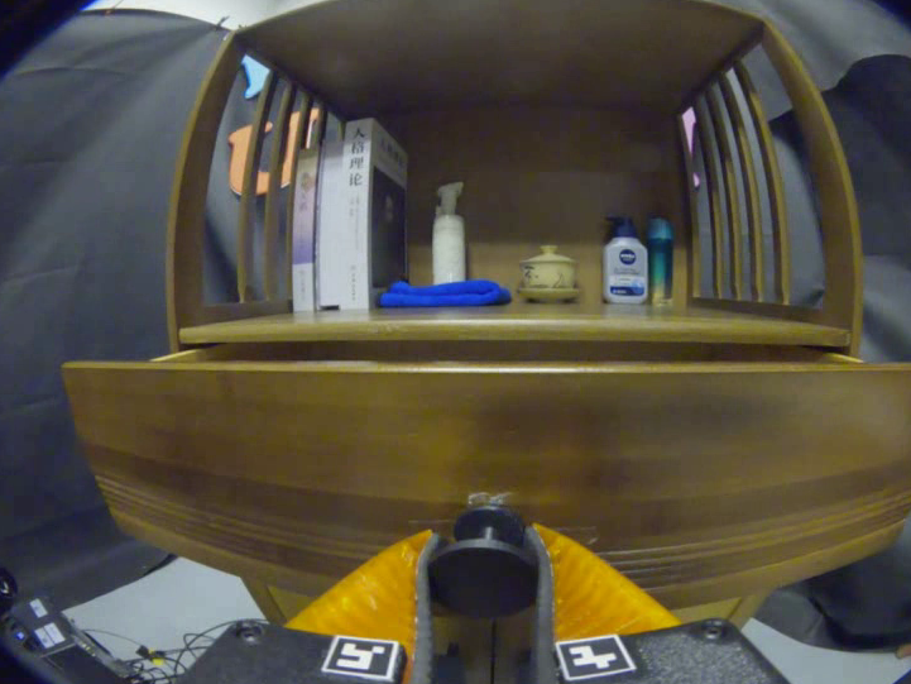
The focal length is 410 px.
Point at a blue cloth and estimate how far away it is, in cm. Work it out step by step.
Location: (475, 292)
Edge pixels: (383, 294), (508, 292)
Span in pixels = sqrt((508 - 383)^2 + (294 - 292)^2) = 125 px
Real span ≈ 13.9 cm
Distance = focal length * real span / span in pixels = 410 * 13.9 / 125 = 45.6 cm
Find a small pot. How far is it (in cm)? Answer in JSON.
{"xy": [549, 267], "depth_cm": 48.2}
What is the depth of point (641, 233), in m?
0.530
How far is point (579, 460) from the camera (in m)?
0.134
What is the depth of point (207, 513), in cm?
14.8
